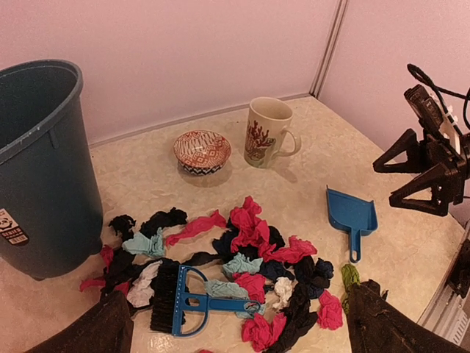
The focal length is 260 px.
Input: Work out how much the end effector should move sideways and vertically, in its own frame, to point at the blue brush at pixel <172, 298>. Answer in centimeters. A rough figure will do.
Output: left by 9, then down by 22
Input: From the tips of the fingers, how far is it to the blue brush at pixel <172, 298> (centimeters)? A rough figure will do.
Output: 29
